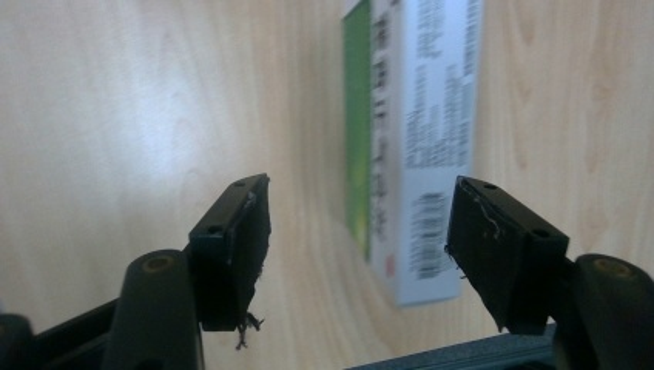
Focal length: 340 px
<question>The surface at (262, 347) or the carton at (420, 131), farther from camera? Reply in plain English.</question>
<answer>Of the two, the surface at (262, 347) and the carton at (420, 131), the farther is the surface at (262, 347).</answer>
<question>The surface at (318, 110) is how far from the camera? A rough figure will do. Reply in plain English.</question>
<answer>The distance between the camera and the surface at (318, 110) comes out to 0.21 m.</answer>
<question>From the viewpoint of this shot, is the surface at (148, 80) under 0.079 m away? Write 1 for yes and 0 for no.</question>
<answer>0</answer>
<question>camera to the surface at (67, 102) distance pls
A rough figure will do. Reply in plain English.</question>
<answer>Relative to the camera, the surface at (67, 102) sits at a depth of 0.18 m.</answer>
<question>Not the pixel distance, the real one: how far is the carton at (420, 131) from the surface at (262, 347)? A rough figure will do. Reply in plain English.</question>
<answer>The 3D distance between the carton at (420, 131) and the surface at (262, 347) comes to 0.20 m.</answer>
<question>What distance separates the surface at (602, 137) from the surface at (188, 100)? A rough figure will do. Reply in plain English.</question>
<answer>As the crow flies, the surface at (602, 137) to the surface at (188, 100) is 0.29 m.</answer>
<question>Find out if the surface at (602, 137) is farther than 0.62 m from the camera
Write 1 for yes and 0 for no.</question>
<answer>0</answer>
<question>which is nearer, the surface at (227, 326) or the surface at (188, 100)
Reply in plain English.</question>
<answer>Weighing the surface at (227, 326) against the surface at (188, 100) for camera distance, the nearer is the surface at (227, 326).</answer>
